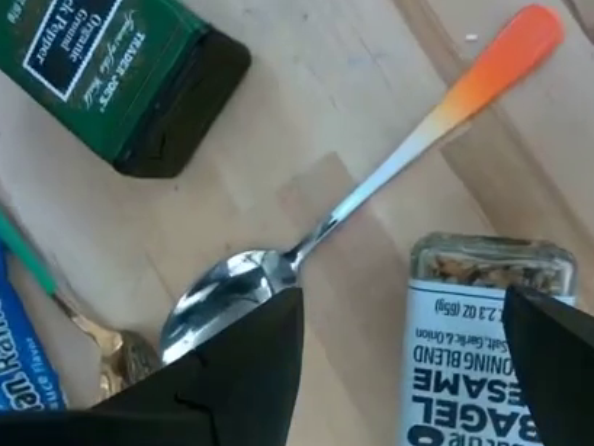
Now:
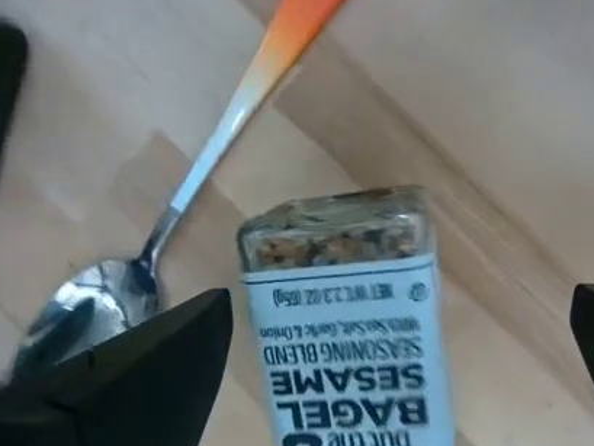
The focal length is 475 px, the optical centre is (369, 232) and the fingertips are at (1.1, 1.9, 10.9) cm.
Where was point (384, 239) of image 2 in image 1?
[539, 277]
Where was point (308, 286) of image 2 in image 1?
[468, 302]
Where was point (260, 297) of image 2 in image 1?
[424, 302]
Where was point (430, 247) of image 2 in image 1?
[573, 292]
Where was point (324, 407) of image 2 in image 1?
[454, 408]
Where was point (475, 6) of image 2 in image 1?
out of view
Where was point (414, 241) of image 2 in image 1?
[562, 285]
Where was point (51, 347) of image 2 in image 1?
[195, 314]
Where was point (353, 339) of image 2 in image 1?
[495, 354]
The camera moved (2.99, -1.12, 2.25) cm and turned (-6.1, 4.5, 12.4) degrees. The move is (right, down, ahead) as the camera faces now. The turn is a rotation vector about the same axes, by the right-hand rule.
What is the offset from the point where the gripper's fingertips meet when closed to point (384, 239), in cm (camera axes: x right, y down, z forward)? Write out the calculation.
Match in image 1: (539, 277)
Lens distortion: small
Without the rotation = (539, 277) rotated by (6.1, -4.5, -12.4) degrees = (498, 194)
Parallax in x = 498 − 384 = 114 px
Pixels from centre = 498 − 369 = 129 px
Depth = (focal length × move right − pixels from centre × move ahead) / parallax = (475 × 2.99 − 129 × 2.25) / 114 = (1420.25 − 290.25) / 114 = 1130 / 114 = 9.9 cm
Right of the camera = (x − centre x) × depth / focal length = (384 − 369) × 9.9 / 475 = 0.3 cm
Down from the camera = (y − centre y) × depth / focal length = (239 − 232) × 9.9 / 475 = 0.1 cm
Offset = (right, down, depth) − fingertips = (0.3, 0.1, 9.9) − (1.1, 1.9, 10.9) = (-0.8, -1.8, -1.0) cm
Is that point where the fingertips would close? no
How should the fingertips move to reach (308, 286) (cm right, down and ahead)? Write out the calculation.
Match in image 1: (468, 302)
Lens distortion: small
Without the rotation = (468, 302) rotated by (6.1, -4.5, -12.4) degrees = (436, 232)
Parallax in x = 436 − 308 = 128 px
Pixels from centre = 436 − 369 = 67 px
Depth = (focal length × move right − pixels from centre × move ahead) / parallax = (475 × 2.99 − 67 × 2.25) / 128 = (1420.25 − 150.75) / 128 = 1269.5 / 128 = 9.9 cm
Right of the camera = (x − centre x) × depth / focal length = (308 − 369) × 9.9 / 475 = -1.3 cm
Down from the camera = (y − centre y) × depth / focal length = (286 − 232) × 9.9 / 475 = 1.1 cm
Offset = (right, down, depth) − fingertips = (-1.3, 1.1, 9.9) − (1.1, 1.9, 10.9) = (-2.4, -0.8, -1.0) cm
Is that point where the fingertips would close? maybe
